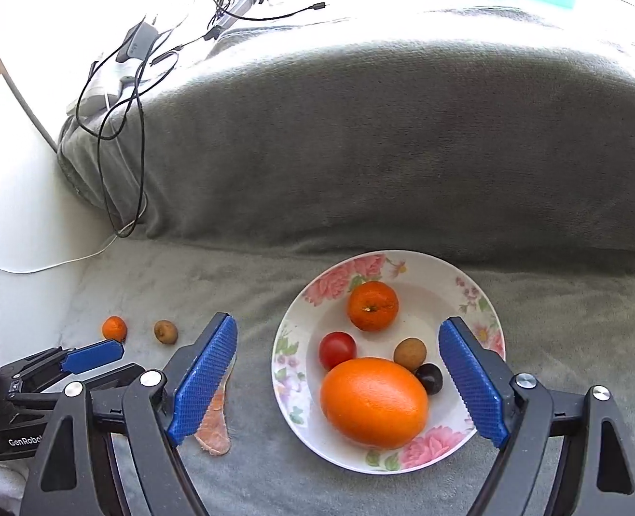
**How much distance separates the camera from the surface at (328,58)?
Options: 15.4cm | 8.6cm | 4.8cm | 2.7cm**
15.4cm

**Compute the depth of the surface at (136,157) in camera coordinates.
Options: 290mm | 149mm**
290mm

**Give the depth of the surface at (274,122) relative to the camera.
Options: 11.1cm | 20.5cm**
20.5cm

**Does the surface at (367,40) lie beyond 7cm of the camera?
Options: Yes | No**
Yes

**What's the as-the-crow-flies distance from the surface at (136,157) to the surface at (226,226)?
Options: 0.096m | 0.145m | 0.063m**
0.145m

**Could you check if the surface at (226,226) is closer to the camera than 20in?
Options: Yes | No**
Yes

